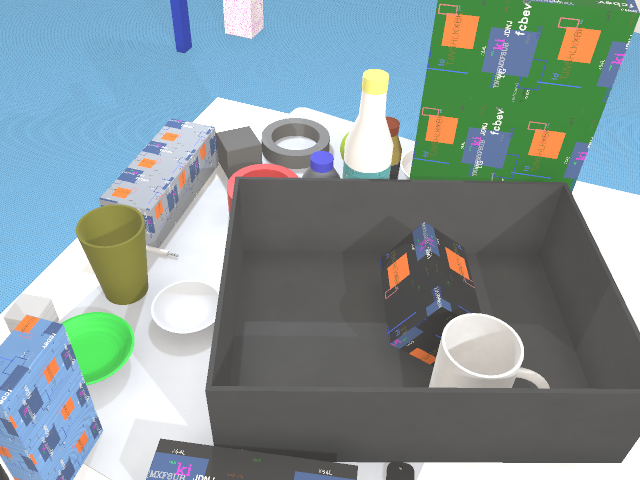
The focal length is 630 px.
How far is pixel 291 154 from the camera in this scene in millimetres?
960

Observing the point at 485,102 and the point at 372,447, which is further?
the point at 485,102

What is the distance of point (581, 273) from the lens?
714mm

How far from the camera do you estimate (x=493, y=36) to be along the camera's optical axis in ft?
2.29

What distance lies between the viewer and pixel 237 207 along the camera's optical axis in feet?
2.43

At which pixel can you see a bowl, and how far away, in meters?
(99, 344), 0.712 meters

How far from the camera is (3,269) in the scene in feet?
6.35

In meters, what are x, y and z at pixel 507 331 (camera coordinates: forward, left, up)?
(0.621, -0.183, -0.090)

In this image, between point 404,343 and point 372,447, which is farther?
point 404,343

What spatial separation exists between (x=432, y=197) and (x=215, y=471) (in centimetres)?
40.5

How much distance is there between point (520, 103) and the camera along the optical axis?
2.437 feet

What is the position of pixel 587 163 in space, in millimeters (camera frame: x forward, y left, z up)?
(2448, -1032, 295)

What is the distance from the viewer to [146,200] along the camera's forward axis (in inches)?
31.48

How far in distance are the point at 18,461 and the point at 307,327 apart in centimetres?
32.7

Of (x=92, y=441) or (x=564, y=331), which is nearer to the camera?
(x=92, y=441)

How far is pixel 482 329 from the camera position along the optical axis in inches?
25.21

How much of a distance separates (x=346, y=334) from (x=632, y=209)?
1.620 ft

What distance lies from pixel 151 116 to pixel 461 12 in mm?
2103
